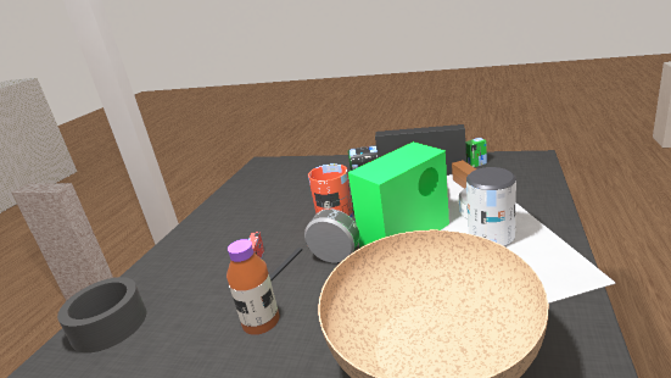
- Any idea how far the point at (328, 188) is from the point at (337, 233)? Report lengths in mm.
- 127 mm.
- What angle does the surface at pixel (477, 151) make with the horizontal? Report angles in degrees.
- 90°.
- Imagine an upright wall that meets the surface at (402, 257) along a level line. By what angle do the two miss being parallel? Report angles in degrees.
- 25°.
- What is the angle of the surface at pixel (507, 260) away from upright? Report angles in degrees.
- 8°.
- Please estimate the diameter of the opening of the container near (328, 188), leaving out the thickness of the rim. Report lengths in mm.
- 68 mm.
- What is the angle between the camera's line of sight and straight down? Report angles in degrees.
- 64°.
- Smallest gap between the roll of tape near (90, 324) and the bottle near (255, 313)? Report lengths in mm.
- 154 mm.
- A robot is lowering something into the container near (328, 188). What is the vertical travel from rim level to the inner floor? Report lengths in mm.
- 90 mm.
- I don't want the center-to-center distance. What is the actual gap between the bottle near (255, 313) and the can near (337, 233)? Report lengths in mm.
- 110 mm.
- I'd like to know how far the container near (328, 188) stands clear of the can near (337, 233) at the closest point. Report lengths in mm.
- 75 mm.
